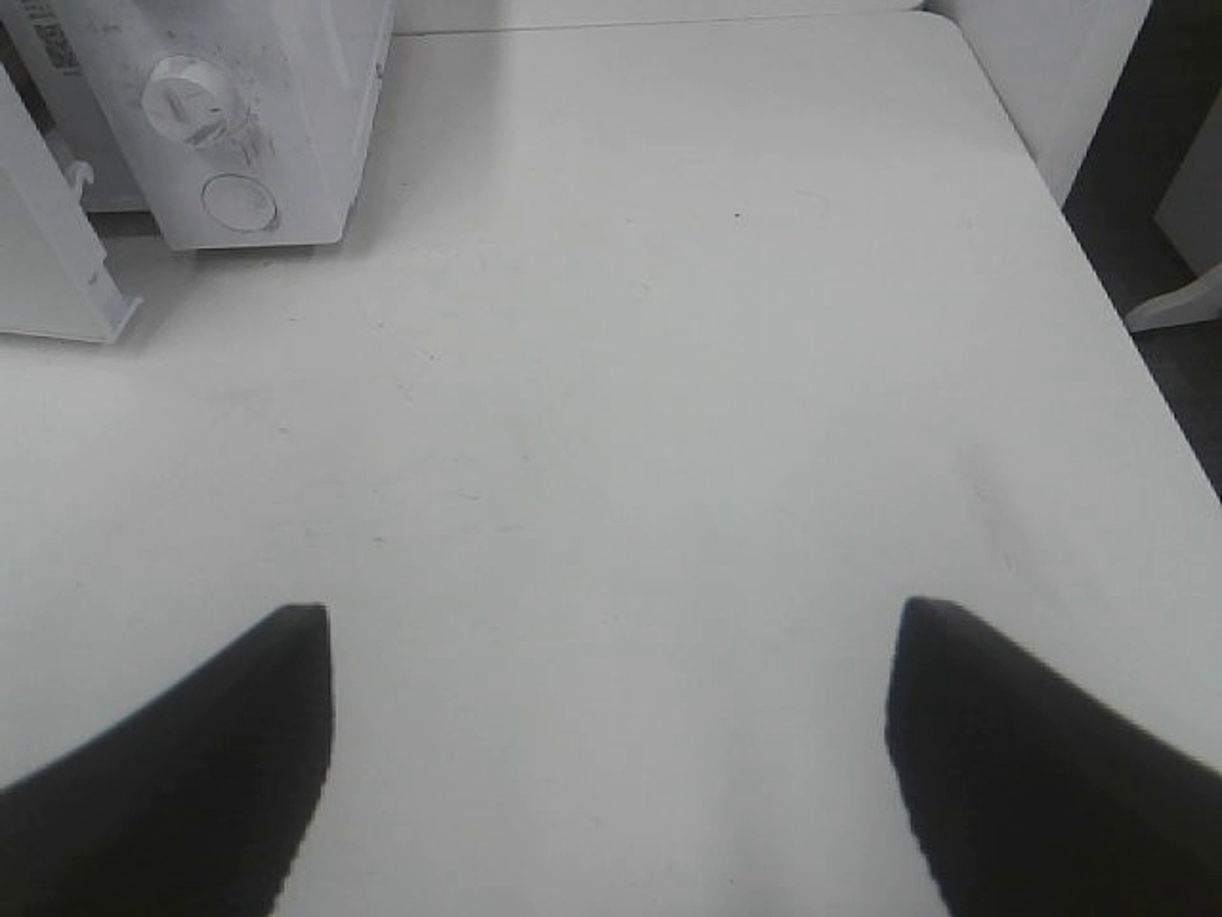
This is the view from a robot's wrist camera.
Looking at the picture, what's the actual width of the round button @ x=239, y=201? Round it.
About 4 cm.
